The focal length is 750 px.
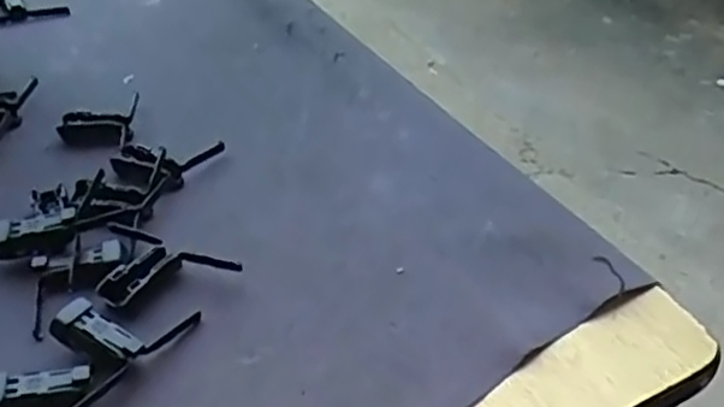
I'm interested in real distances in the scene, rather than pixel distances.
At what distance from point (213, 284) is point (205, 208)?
68 millimetres

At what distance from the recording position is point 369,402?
35.2cm

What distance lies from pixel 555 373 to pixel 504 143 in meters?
1.07

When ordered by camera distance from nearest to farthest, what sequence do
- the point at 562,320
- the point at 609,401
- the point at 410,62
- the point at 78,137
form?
the point at 609,401
the point at 562,320
the point at 78,137
the point at 410,62

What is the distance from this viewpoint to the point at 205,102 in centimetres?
55.7

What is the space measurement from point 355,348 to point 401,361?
0.02 meters

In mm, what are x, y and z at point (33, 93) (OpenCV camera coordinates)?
(-247, -83, 562)

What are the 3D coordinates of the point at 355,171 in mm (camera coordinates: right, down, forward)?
(-4, -21, 488)

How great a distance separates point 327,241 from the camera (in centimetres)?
44.0

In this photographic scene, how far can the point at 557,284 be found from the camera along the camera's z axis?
411 millimetres

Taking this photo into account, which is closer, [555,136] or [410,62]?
[555,136]

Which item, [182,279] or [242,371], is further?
[182,279]

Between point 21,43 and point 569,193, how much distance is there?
0.94m

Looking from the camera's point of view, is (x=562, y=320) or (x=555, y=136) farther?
(x=555, y=136)

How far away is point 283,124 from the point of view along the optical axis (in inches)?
20.93

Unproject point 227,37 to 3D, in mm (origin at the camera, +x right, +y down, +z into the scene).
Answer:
(-116, -143, 649)

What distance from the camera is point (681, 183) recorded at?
4.266 feet

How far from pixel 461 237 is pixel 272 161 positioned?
0.14m

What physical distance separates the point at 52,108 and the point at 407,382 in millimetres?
341

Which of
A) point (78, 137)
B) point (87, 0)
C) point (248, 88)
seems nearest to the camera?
point (78, 137)

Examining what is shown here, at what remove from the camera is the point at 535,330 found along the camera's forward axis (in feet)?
1.28

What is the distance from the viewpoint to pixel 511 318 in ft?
1.29

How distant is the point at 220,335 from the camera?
0.39m
